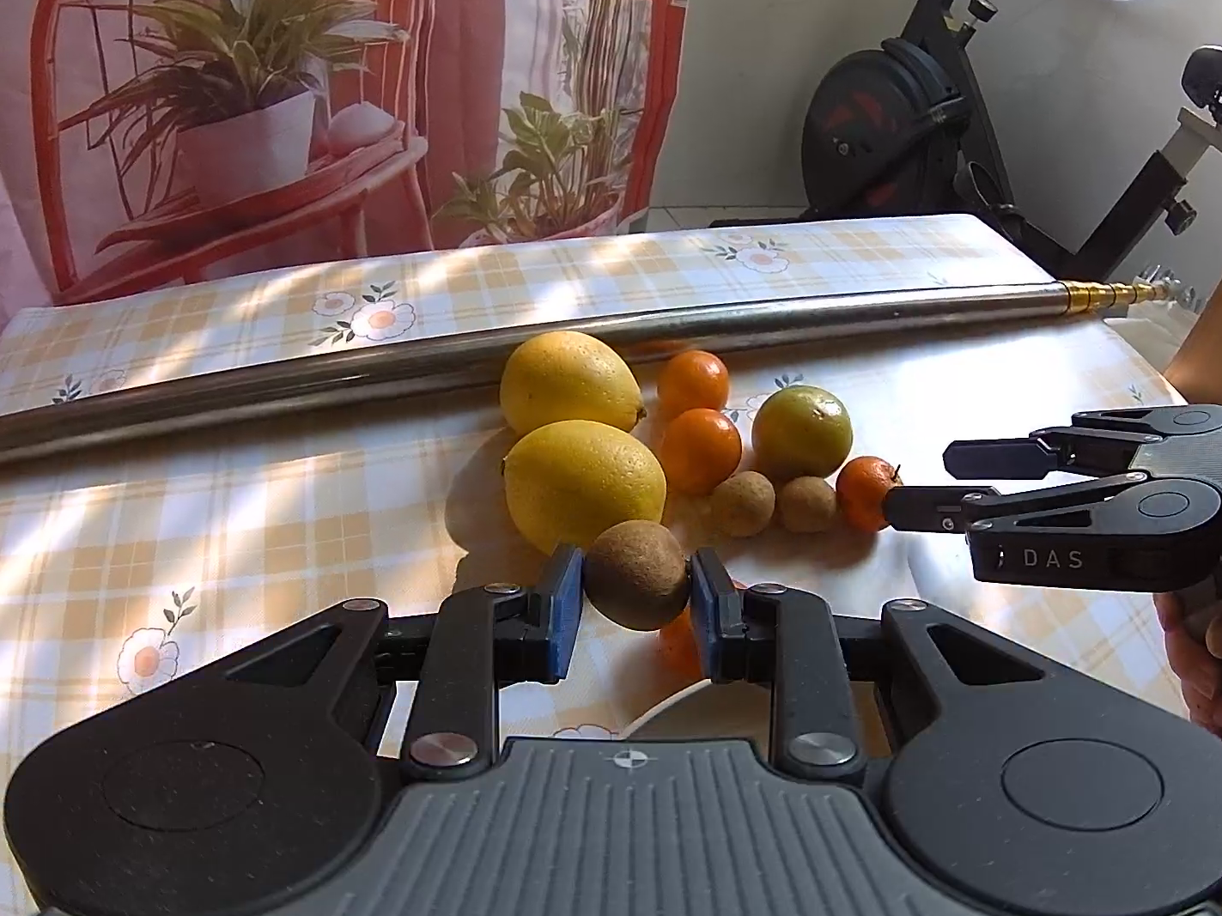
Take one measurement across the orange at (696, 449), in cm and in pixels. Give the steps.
Actual size ≈ 3.5 cm
Edges: (671, 420), (723, 480)
Apparent size = √((723 − 671)² + (480 − 420)²) = 79 px
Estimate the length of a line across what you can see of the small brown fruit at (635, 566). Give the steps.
Actual size ≈ 2.5 cm
Edges: (635, 520), (635, 629)
Apparent size = 629 − 520 = 109 px
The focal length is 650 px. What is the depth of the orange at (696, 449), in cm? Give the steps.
Distance from the camera = focal length × actual size / apparent size = 650 × 3.5 / 79 = 28.8 cm
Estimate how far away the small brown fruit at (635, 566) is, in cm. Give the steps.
Distance from the camera = focal length × actual size / apparent size = 650 × 2.5 / 109 = 14.9 cm
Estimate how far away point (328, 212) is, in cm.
58.3
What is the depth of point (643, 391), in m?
0.34
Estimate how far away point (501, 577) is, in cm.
24.9
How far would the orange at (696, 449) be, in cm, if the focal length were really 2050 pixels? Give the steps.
Distance from the camera = focal length × actual size / apparent size = 2050 × 3.5 / 79 = 90.8 cm
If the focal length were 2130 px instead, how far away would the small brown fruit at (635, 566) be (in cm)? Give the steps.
Distance from the camera = focal length × actual size / apparent size = 2130 × 2.5 / 109 = 48.9 cm
